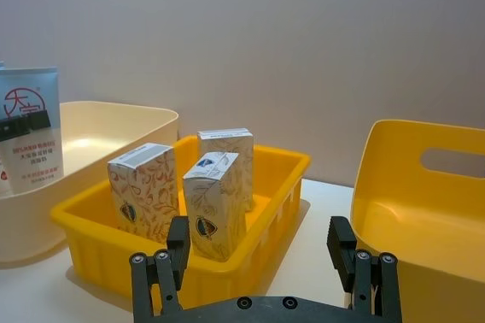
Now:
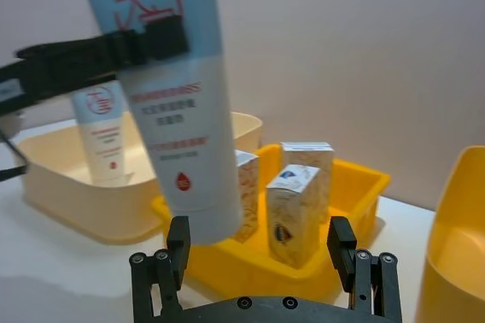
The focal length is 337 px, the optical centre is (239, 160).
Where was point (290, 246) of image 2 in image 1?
[215, 239]
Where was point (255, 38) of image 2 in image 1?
[162, 24]
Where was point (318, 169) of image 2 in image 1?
[237, 155]
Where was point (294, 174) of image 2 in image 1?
[212, 162]
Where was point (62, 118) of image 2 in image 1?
out of view
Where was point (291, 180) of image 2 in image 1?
[209, 168]
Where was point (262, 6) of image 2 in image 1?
out of view
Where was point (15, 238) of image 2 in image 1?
out of view
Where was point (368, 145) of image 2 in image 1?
[286, 129]
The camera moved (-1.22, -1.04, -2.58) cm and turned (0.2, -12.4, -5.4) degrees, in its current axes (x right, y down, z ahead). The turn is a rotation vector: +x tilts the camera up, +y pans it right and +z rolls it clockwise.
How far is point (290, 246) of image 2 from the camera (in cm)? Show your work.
In image 1: (215, 239)
Lens distortion: small
With the camera's turn undone = (215, 239) rotated by (-0.2, 12.4, 5.4) degrees = (281, 242)
Disparity in x = 281 - 290 = -9 px, too small to triangulate
Estimated depth ~ 32.3 cm
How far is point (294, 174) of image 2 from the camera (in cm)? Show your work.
In image 1: (212, 162)
Lens distortion: small
With the camera's turn undone = (212, 162) rotated by (-0.2, 12.4, 5.4) degrees = (285, 164)
Disparity in y = 164 - 174 = -10 px
Pixels from centre = 164 - 160 = 4 px
Depth = (focal length * move down - pixels from centre * move ahead) / disparity = (337 * (-1.04) - 4 * (-2.58)) / (-10) = (-350.48 - (-10.32)) / (-10) = -340.16 / (-10) = 34.0 cm
